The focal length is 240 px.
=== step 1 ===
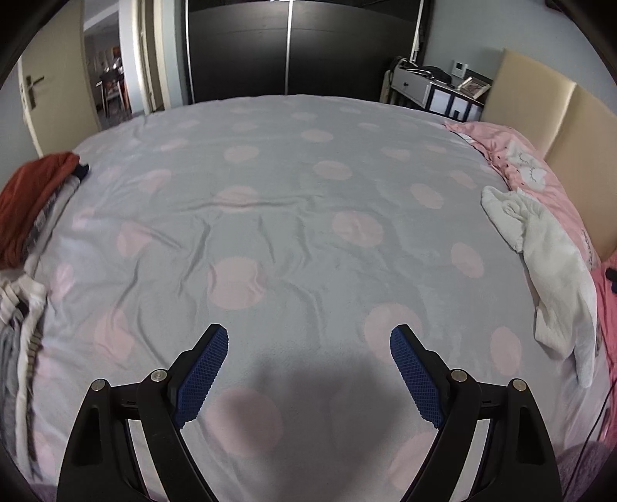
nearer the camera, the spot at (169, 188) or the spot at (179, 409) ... spot at (179, 409)
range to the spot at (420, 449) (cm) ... 16.0
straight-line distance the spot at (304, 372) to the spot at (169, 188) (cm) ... 35.8
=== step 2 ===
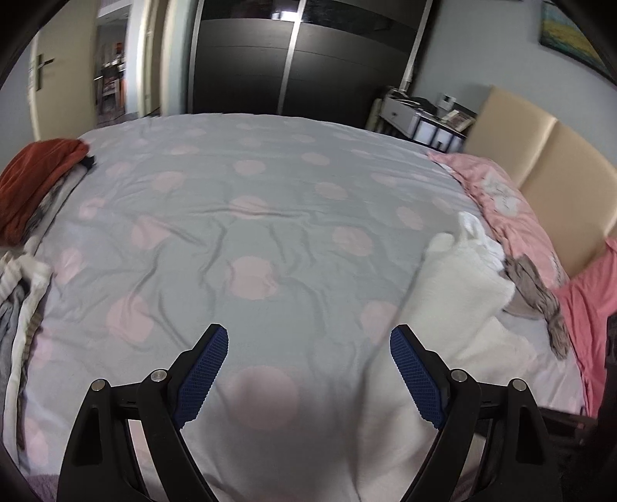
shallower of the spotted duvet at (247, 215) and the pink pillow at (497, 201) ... spotted duvet
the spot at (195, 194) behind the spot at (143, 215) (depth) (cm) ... 6.0
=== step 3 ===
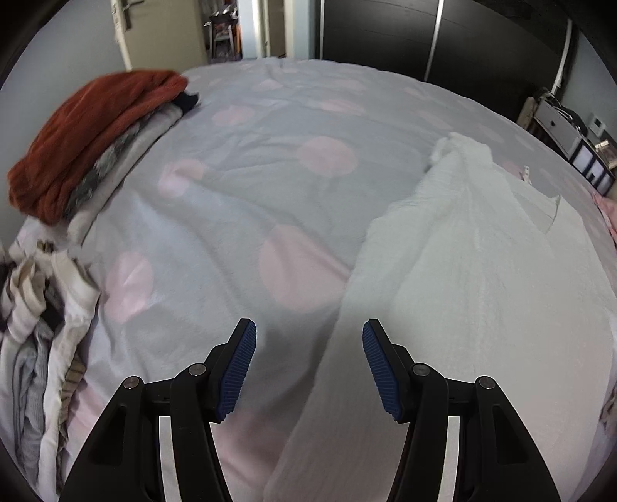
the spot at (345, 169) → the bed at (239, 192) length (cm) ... 11.7
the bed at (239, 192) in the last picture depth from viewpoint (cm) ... 22.7
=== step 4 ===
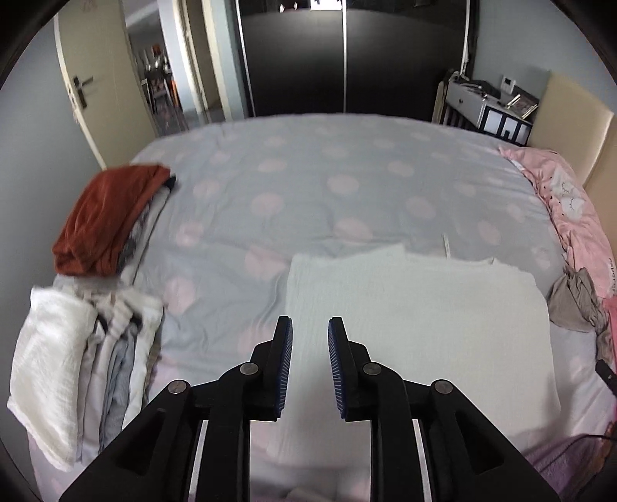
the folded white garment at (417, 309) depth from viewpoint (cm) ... 34.4
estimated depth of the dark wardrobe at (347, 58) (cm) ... 118.7
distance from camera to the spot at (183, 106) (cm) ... 218.7
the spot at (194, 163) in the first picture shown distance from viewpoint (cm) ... 39.5
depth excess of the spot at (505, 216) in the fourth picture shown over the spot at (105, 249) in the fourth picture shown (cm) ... 12.3
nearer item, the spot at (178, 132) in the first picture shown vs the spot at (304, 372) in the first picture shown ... spot at (304, 372) in the first picture shown
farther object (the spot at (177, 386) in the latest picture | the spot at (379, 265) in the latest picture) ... spot at (379, 265) in the latest picture
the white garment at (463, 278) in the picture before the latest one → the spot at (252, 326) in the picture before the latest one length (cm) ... 18.9
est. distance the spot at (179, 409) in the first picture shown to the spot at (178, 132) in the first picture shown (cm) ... 65.7
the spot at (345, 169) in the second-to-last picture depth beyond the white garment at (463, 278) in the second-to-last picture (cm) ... 6.0
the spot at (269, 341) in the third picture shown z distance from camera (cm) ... 16.0
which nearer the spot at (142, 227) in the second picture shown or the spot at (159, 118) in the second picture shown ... spot at (142, 227) in the second picture shown
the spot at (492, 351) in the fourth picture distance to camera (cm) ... 28.8
